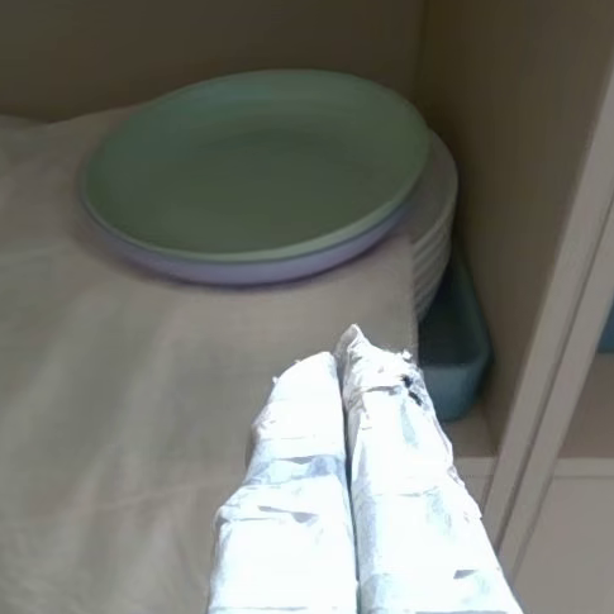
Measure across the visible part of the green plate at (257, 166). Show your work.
True span ≈ 18.8 cm
Endpoints: (80, 184), (428, 149)
Span in pixels = sqrt((428 - 80)^2 + (184 - 149)^2) = 350 px
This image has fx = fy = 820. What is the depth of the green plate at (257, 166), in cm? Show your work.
Depth = focal length * true span / span in pixels = 820 * 18.8 / 350 = 44.0 cm
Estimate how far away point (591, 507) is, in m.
0.452
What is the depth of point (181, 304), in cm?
40.1
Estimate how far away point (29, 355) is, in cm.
40.4
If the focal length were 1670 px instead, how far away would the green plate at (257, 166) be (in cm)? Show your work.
Depth = focal length * true span / span in pixels = 1670 * 18.8 / 350 = 89.7 cm
